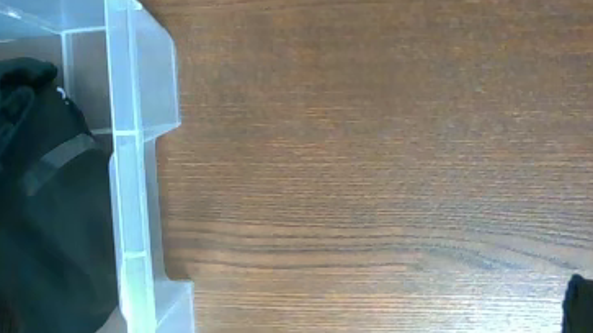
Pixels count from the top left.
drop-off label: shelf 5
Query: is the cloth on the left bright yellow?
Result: no, it's dark
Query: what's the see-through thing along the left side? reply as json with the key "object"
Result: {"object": "clear plastic bin"}
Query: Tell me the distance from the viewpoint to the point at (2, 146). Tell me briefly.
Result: 11.5 in or so.
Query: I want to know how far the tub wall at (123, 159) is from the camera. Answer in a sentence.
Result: The camera is 8.9 in from the tub wall at (123, 159).
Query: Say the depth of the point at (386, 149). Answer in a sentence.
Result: I'd estimate 13.5 in.
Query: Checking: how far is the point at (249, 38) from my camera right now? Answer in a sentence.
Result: The point at (249, 38) sits about 13.4 in away.
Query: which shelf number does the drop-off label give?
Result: the label says shelf 5.
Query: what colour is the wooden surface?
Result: the wooden surface is brown.
